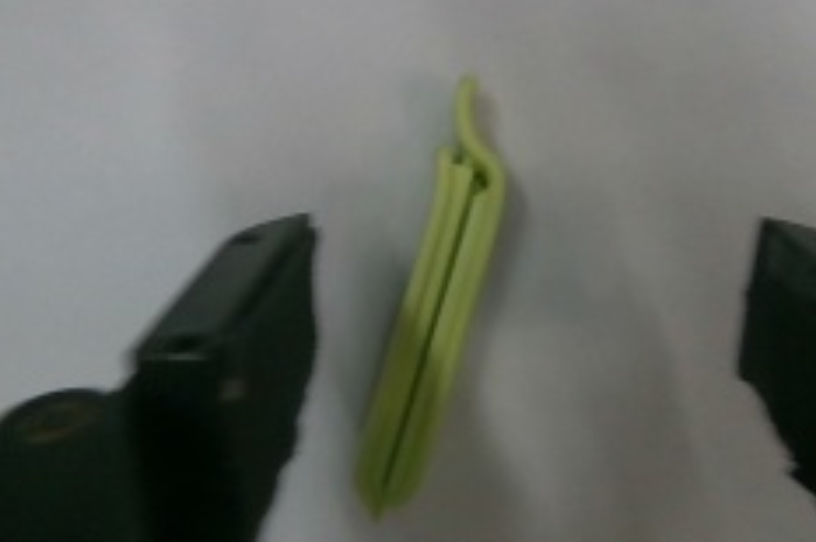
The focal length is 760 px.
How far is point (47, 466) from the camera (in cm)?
5.9
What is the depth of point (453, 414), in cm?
12.6
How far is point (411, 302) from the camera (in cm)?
11.3
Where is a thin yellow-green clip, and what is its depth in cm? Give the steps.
Location: (422, 361)
Endpoints: (382, 513), (481, 142)
Apparent size = √((481 − 382)² + (513 − 142)²) = 384 px
True size ≈ 5.7 cm
Distance = focal length × true size ÷ apparent size = 760 × 5.7 ÷ 384 = 11.3 cm
